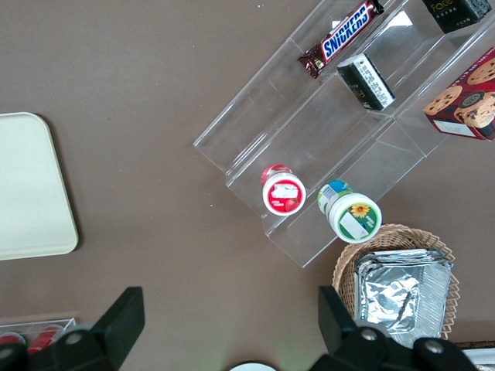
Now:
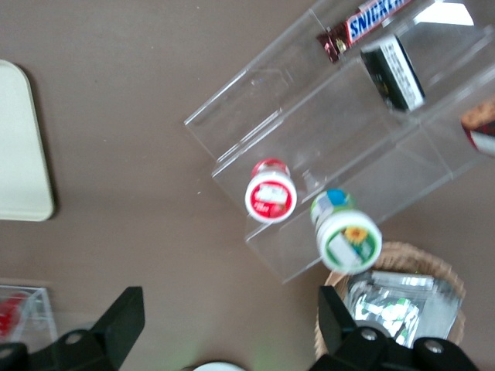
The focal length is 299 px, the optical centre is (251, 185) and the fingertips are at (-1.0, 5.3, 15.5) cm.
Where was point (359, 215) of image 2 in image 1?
[359, 195]
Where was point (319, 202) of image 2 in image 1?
[324, 193]
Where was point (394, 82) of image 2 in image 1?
[368, 89]
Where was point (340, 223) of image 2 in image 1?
[347, 204]
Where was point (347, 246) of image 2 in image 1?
[355, 220]
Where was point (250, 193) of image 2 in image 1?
[267, 193]
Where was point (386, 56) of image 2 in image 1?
[359, 69]
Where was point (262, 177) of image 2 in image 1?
[275, 178]
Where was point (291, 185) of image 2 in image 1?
[299, 181]
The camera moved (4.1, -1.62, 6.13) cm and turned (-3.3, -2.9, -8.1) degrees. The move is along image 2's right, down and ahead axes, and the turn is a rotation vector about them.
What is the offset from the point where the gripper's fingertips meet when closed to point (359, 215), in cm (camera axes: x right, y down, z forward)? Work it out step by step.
Match in image 1: (359, 195)
Lens distortion: small
Corrected for the turn = (359, 195) rotated by (3.3, 2.9, 8.1) degrees = (375, 194)
Shift in y = 194 - 215 = -21 px
Pixels from centre = 194 - 185 = 9 px
Depth = (focal length · move down - pixels from centre · move ahead) / shift = (299 · (-1.62) - 9 · 6.13) / (-21) = (-484.38 - 55.17) / (-21) = -539.55 / (-21) = 25.7 cm
Right of the camera = (x - centre x) · depth / focal length = (359 - 251) · 25.7 / 299 = 9.3 cm
Down from the camera = (y - centre y) · depth / focal length = (215 - 185) · 25.7 / 299 = 2.6 cm
Offset = (right, down, depth) - fingertips = (9.3, 2.6, 25.7) - (-1.0, 5.3, 15.5) = (10.3, -2.7, 10.2) cm
Would closing now pinch that exact spot? no
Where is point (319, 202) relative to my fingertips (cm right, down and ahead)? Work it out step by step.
Match in image 1: (324, 193)
Lens distortion: small, but the parallax is too slight for a reliable depth
Depth by eye ≈ 31.7 cm
Right of the camera = (x - centre x) · depth / focal length = (319 - 251) · 31.7 / 299 = 7.2 cm
Down from the camera = (y - centre y) · depth / focal length = (202 - 185) · 31.7 / 299 = 1.8 cm
Offset = (right, down, depth) - fingertips = (7.2, 1.8, 31.7) - (-1.0, 5.3, 15.5) = (8.2, -3.5, 16.2) cm
Would closing now pinch that exact spot? no
